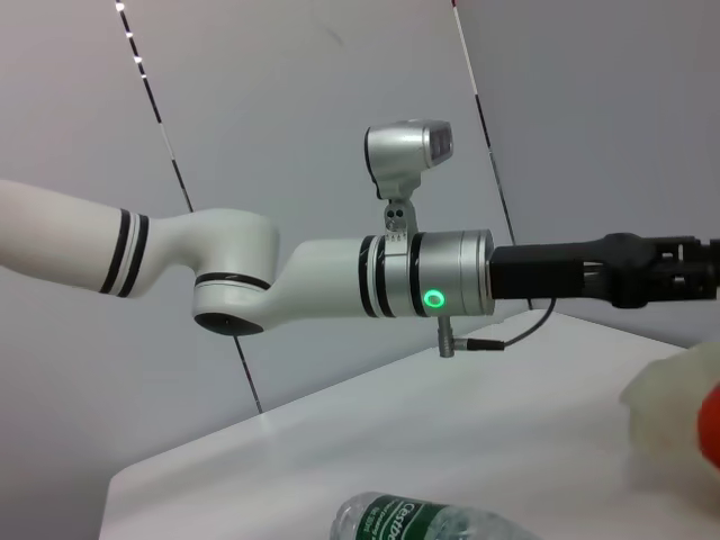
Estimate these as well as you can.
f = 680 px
<question>distance from camera to pixel x=185, y=125? Measure in centimetres. Just the number.</question>
<answer>81.4</answer>
<question>Check whether the distance from the camera to pixel x=509, y=84 is below 42 cm. Yes or no?</question>
<answer>no</answer>
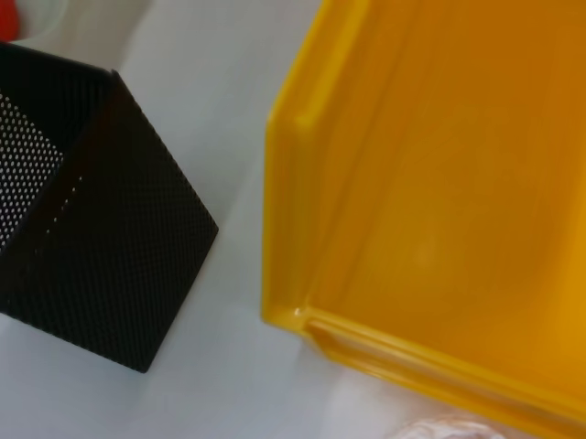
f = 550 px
<question>distance from camera to pixel x=255, y=48? Measure in centimetres. Just the number.</question>
<answer>30.0</answer>
<question>Check whether the distance from the camera to pixel x=41, y=273 is below 30 cm. Yes or no?</question>
<answer>yes</answer>
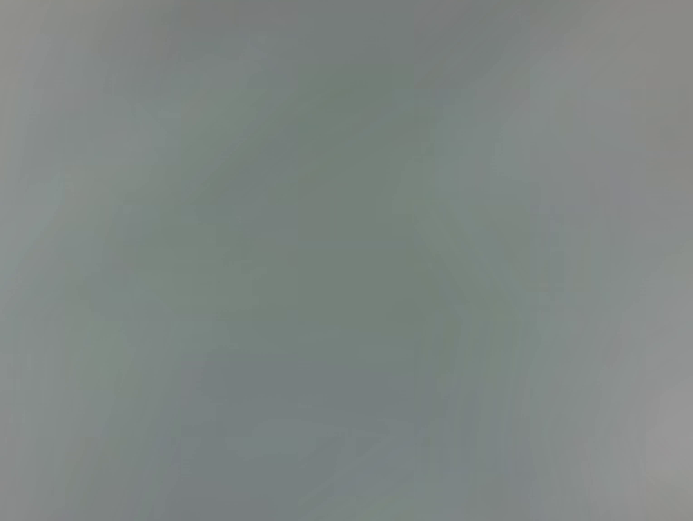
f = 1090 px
<question>distance from camera to pixel x=505, y=460? Measure in centimetres. Just the number.</question>
<answer>24.8</answer>
<question>Check whether the distance from the camera to pixel x=107, y=57 is below 20 cm. Yes or no?</question>
<answer>no</answer>
